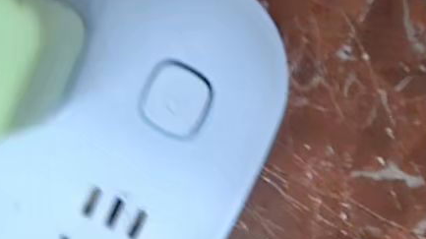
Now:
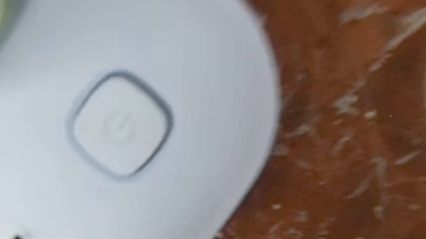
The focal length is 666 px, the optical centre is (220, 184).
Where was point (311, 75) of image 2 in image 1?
[312, 37]
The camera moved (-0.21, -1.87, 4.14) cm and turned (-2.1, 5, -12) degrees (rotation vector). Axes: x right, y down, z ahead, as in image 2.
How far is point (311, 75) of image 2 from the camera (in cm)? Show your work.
In image 1: (312, 37)
Lens distortion: small, but non-square pixels can throw off triangulation
Estimated depth ~ 14.9 cm
